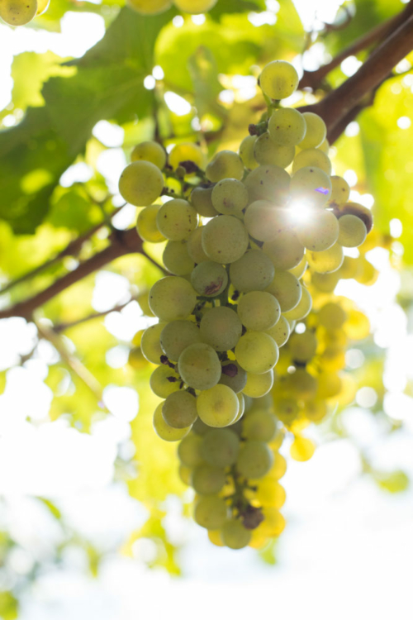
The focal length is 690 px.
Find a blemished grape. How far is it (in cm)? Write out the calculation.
Pixel: (199, 366)
Edges: (190, 345), (208, 388)
Span in pixels = √((208 − 190)² + (388 − 345)²) = 47 px
Real span ≈ 1.4 cm
Distance = focal length × real span ÷ span in pixels = 690 × 1.4 ÷ 47 = 20.6 cm
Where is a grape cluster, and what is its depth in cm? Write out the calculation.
Pixel: (248, 306)
Edges: (234, 547), (268, 64)
Span in pixels = √((268 − 234)² + (547 − 64)²) = 484 px
Real span ≈ 16.7 cm
Distance = focal length × real span ÷ span in pixels = 690 × 16.7 ÷ 484 = 23.8 cm
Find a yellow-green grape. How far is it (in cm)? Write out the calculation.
Pixel: (172, 298)
Edges: (149, 302), (196, 293)
Span in pixels = √((196 − 149)² + (302 − 293)²) = 48 px
Real span ≈ 1.6 cm
Distance = focal length × real span ÷ span in pixels = 690 × 1.6 ÷ 48 = 23.0 cm
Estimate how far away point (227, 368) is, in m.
0.222
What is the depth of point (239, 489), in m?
0.289
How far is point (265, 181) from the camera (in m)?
0.231
